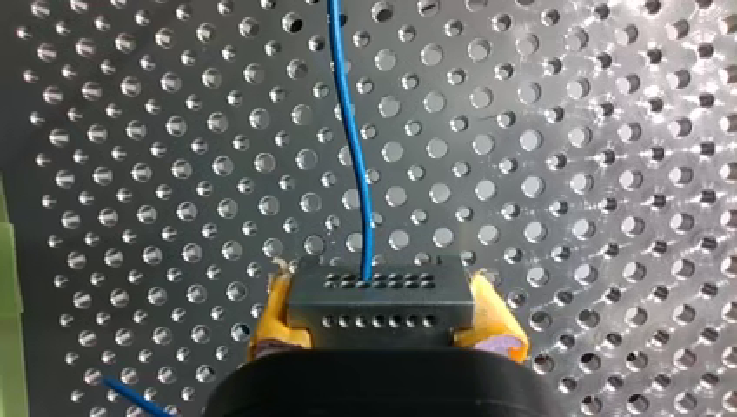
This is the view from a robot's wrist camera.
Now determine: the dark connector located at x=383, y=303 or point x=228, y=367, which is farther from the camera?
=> Point x=228, y=367 is more distant.
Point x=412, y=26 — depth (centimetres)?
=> The depth is 22.8 centimetres.
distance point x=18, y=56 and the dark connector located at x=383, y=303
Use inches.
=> Best guess: 9.4 inches.
